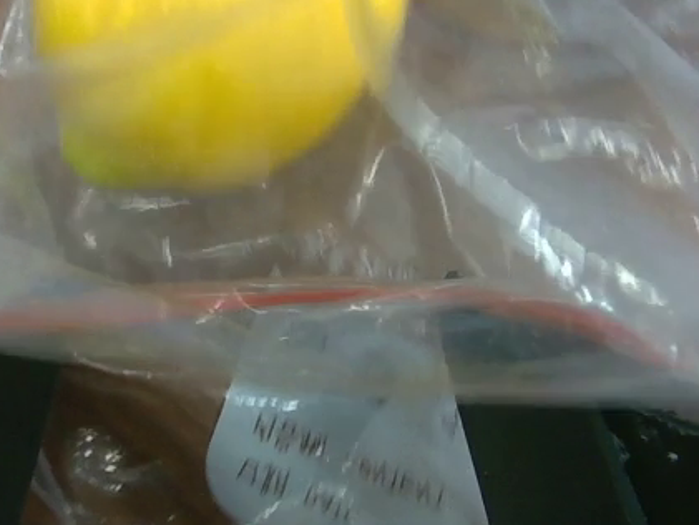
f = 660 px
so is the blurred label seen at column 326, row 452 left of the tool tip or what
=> no
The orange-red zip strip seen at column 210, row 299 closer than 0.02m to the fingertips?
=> yes
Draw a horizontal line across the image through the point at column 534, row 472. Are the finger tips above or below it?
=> above
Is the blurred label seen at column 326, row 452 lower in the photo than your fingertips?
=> yes
